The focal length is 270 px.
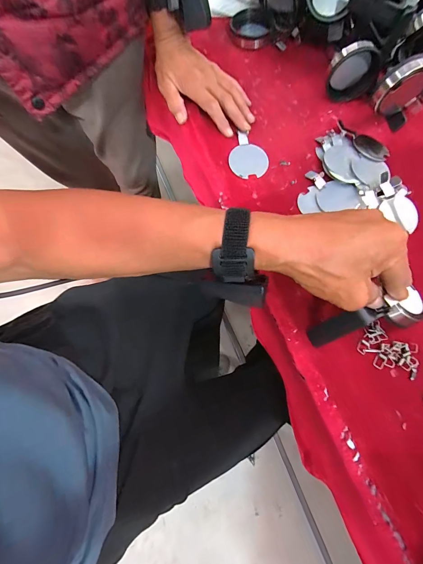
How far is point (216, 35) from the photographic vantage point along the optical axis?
1.420 ft

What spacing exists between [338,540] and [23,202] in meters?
0.942

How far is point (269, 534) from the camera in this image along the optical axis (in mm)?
758

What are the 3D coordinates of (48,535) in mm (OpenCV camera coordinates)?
(-153, 237, 250)

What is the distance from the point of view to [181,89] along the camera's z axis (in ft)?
1.208

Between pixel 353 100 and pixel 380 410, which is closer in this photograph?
pixel 380 410

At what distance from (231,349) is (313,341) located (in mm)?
695

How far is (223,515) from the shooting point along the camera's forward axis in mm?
785

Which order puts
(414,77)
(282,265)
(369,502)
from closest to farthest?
1. (282,265)
2. (369,502)
3. (414,77)

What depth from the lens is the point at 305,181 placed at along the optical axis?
36.5 centimetres

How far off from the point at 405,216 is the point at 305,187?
5.24 inches

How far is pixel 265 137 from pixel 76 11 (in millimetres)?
257

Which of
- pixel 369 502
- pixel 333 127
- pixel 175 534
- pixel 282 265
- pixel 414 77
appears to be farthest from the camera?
pixel 175 534

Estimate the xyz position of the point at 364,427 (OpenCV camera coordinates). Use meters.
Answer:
(0.162, 0.154, 0.285)

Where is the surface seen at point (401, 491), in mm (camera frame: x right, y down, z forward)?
(190, 210, 268)

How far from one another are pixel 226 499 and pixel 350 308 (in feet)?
2.809

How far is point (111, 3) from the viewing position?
1.016ft

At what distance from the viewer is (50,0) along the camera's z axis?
0.268 metres

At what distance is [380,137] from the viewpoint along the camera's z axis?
39.2 cm

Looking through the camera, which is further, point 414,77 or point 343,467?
point 414,77

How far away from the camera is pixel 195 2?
33.1 cm

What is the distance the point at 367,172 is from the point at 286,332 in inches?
9.55

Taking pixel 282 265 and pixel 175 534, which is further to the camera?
pixel 175 534
